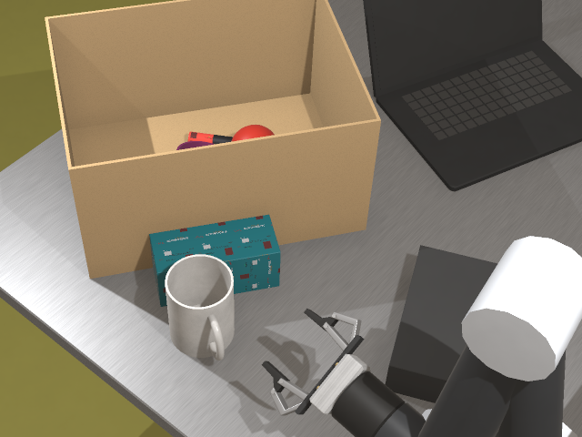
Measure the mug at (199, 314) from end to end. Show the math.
Actual span ≈ 13.6 cm
Opposite edges: (198, 254), (201, 357)
Span in the image = sqrt((201 - 198)^2 + (357 - 254)^2) = 103 px
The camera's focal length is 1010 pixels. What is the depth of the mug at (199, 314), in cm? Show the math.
Depth = focal length * actual span / span in the image = 1010 * 13.6 / 103 = 133.4 cm
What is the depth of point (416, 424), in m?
1.10
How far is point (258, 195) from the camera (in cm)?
135.0
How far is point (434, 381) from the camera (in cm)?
124.8
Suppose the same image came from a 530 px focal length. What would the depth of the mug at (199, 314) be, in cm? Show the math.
Depth = focal length * actual span / span in the image = 530 * 13.6 / 103 = 70.0 cm
